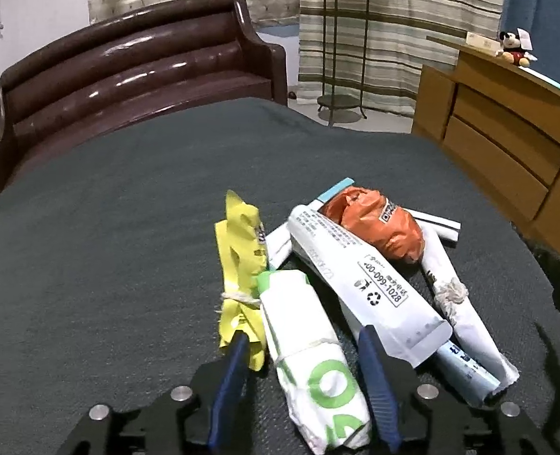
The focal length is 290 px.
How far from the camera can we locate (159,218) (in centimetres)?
20.9

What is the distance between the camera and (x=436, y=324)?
0.102 metres

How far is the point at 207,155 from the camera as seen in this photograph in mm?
281

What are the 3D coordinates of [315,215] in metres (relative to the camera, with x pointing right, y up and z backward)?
(0.018, 0.006, -0.147)

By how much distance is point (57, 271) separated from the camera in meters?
0.175

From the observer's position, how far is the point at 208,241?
0.609ft

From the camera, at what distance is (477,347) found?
0.330 ft

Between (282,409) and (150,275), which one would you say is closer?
(282,409)

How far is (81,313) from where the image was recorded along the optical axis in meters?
0.146

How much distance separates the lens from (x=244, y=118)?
1.289 ft

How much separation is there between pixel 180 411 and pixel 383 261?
0.101m

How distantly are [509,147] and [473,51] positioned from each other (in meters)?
0.449

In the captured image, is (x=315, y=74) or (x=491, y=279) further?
(x=315, y=74)

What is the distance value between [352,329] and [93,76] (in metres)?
2.081

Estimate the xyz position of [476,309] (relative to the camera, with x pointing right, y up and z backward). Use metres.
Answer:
(0.112, -0.044, -0.133)

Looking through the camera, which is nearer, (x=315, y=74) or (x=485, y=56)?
(x=485, y=56)

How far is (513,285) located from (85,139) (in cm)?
164.2

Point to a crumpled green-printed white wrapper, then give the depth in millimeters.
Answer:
(323, 387), 87 millimeters
